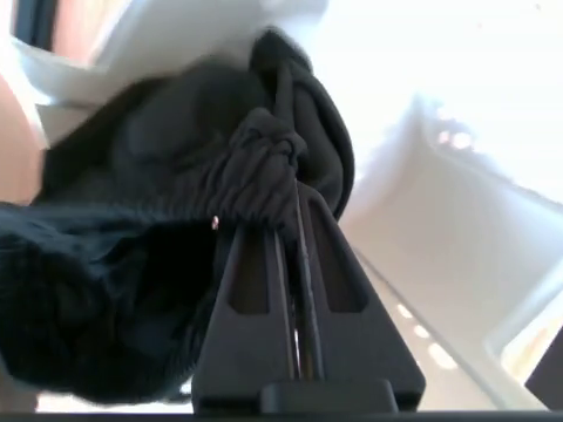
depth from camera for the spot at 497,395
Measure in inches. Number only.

11.9

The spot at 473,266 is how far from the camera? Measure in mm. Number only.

389

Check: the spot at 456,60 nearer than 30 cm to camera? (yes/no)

no

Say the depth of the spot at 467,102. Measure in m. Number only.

0.443

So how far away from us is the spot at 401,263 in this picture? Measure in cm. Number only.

45.1

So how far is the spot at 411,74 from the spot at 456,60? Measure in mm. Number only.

82

